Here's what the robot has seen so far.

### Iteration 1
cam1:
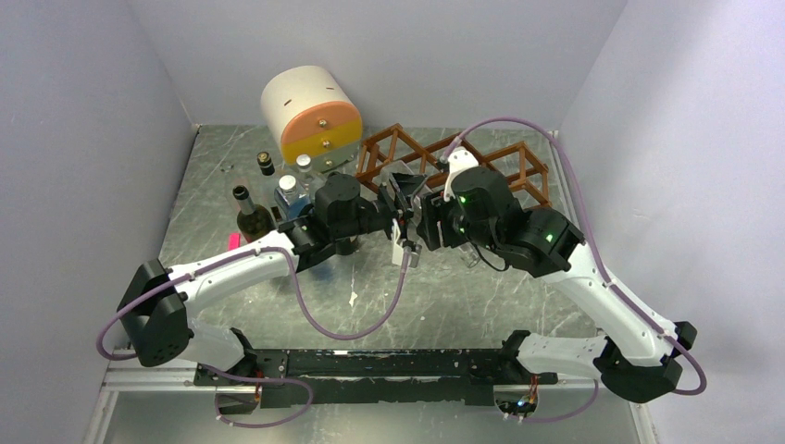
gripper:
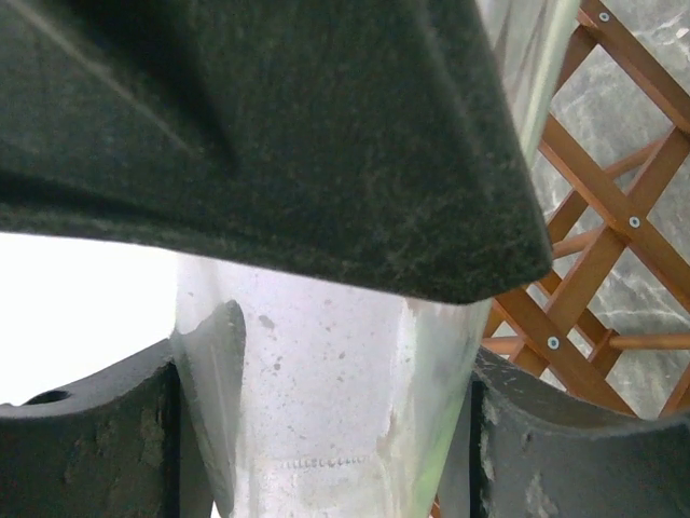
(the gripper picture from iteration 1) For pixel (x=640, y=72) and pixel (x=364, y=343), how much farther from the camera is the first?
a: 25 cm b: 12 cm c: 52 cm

a

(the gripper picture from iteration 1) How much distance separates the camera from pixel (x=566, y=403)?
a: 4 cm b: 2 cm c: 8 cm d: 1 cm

c


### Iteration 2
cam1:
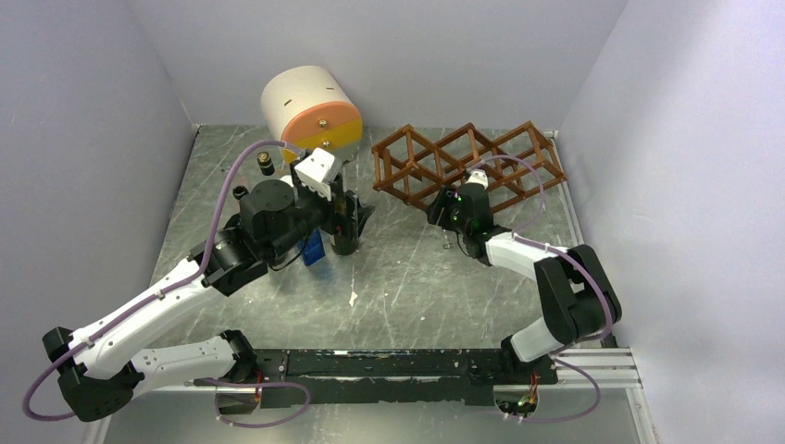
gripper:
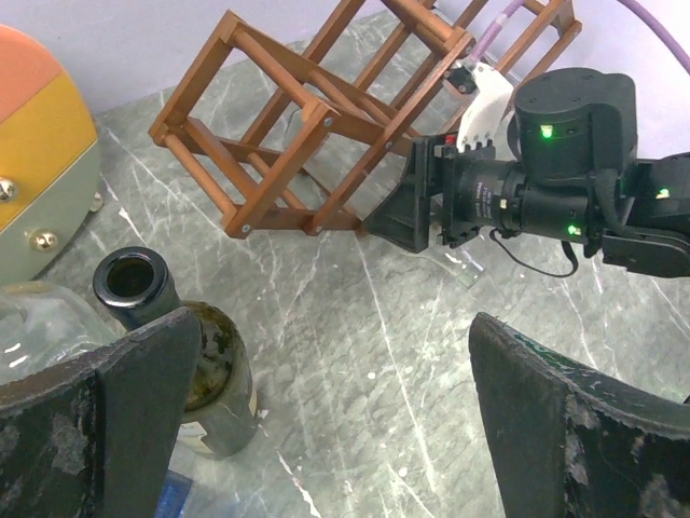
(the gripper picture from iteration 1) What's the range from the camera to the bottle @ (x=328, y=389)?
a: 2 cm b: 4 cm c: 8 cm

c

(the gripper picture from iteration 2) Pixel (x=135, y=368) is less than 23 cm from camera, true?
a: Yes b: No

a

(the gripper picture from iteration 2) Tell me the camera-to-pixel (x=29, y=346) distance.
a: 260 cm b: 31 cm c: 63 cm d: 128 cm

b

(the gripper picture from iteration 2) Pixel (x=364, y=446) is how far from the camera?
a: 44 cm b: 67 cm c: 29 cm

a

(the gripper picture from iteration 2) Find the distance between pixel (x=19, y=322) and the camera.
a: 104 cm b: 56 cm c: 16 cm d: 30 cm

d

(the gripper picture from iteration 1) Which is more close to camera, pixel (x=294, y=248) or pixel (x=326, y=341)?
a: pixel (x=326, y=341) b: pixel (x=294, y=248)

b

